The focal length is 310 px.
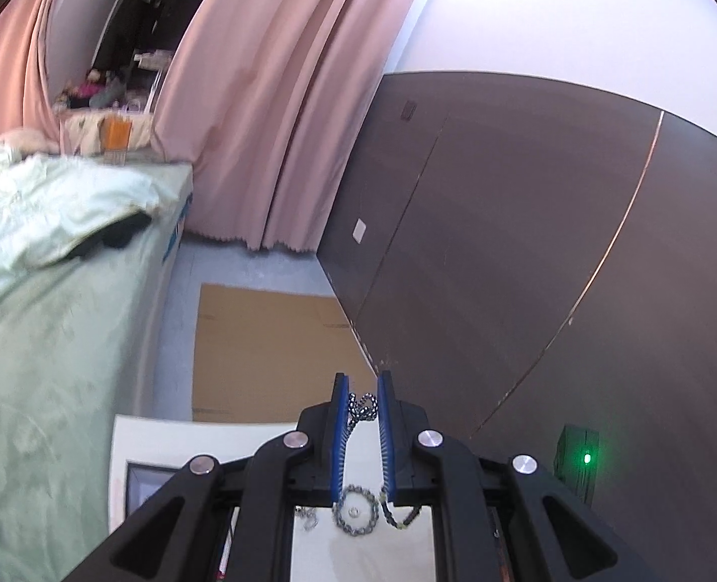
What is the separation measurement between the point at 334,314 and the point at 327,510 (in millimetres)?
1190

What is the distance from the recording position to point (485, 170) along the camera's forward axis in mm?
824

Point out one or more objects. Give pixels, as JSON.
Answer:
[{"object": "chain", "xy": [363, 405]}]

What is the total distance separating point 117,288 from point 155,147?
97.9cm

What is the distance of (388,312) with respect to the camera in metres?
1.195

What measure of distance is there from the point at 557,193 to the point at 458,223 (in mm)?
348

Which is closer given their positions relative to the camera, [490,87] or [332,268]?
[490,87]

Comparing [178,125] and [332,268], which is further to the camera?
[332,268]

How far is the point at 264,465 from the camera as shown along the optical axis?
0.063m

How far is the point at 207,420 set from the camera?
0.780 metres

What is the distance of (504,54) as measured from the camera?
75.4 centimetres

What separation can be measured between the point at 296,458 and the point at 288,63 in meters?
1.634

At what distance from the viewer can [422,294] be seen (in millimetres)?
1034

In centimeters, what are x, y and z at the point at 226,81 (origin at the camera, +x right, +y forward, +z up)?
(-62.3, 110.7, 99.0)

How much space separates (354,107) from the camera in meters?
1.418

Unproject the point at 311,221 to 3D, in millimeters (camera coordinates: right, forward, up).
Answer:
(-267, 1733, 397)

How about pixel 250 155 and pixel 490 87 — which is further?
pixel 250 155

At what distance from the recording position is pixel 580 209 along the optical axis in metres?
0.558
